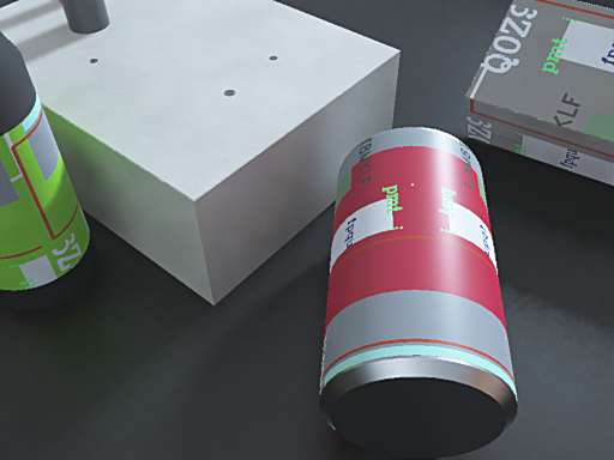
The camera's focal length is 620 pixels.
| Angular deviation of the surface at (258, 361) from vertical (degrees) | 90 |
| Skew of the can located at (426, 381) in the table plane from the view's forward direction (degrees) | 6 |
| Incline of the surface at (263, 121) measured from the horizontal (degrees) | 0 |
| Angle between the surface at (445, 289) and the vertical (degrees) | 79 |
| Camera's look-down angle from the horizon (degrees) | 46 |
